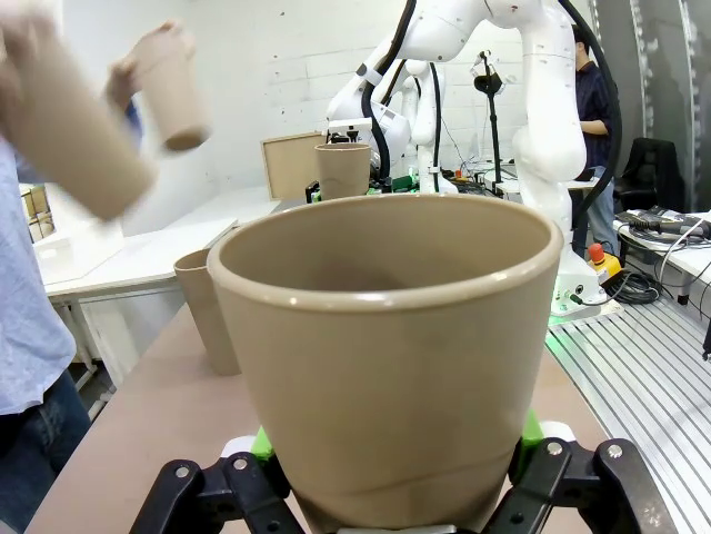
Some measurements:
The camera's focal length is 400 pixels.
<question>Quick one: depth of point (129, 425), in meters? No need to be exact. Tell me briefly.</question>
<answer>0.4 m from the camera.</answer>
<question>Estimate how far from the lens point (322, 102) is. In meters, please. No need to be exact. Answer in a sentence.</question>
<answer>The depth is 3.1 m.</answer>
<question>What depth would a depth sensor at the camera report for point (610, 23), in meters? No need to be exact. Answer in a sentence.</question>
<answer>It's roughly 2.5 m from the lens.</answer>
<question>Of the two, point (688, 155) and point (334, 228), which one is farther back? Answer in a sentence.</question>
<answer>Point (688, 155) is the more distant one.</answer>
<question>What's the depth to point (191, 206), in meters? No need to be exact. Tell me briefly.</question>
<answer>Depth: 2.9 m.</answer>
